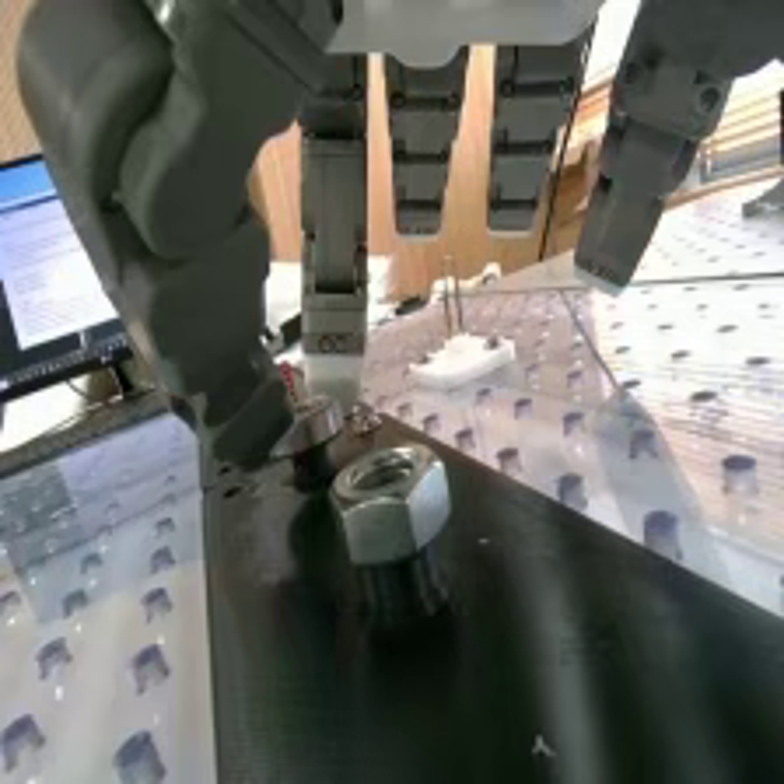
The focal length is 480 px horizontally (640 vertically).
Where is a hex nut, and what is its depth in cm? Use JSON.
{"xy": [390, 505], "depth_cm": 7.4}
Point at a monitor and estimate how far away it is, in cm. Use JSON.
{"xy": [57, 323], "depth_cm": 89.9}
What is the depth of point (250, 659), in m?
0.080
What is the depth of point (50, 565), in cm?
17.1
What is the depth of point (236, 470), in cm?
17.2
